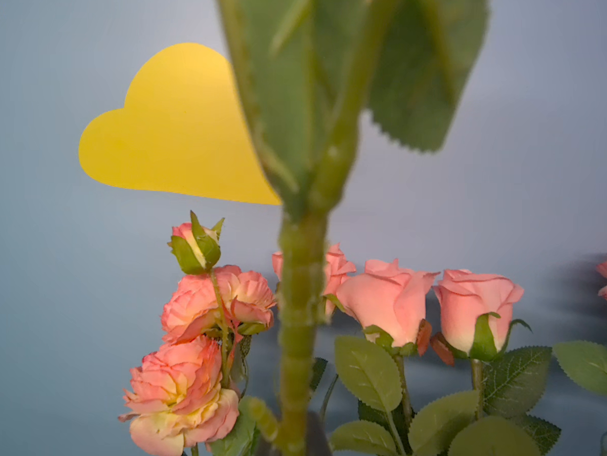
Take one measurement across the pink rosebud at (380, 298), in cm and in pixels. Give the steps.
Actual size ≈ 5.9 cm
Endpoints: (339, 284), (424, 313)
Size in the image = √((424 − 339)² + (313 − 284)²) = 90 px
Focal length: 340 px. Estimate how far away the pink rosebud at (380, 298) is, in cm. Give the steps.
Depth = focal length × actual size ÷ size in the image = 340 × 5.9 ÷ 90 = 22.3 cm
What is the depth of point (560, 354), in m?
0.242
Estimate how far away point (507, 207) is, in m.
0.307
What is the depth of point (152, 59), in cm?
33.2
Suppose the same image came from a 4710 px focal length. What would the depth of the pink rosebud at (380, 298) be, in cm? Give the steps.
Depth = focal length × actual size ÷ size in the image = 4710 × 5.9 ÷ 90 = 308.8 cm
